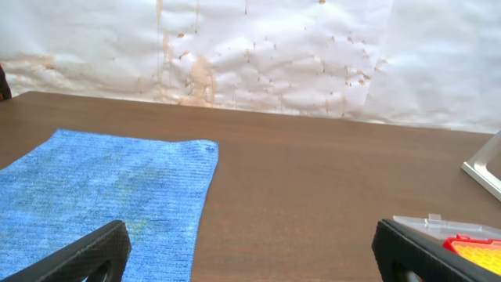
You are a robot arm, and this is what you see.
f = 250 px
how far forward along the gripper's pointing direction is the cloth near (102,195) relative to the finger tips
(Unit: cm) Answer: 18.4 cm
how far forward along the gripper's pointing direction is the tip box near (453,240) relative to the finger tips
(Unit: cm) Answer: 11.4 cm
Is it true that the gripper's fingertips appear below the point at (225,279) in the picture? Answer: no
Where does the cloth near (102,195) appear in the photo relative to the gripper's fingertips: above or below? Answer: above
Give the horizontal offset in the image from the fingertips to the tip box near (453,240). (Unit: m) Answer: right: 0.191 m
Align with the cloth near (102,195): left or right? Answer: left
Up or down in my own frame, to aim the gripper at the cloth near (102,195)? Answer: down
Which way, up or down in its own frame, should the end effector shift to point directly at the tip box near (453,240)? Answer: down
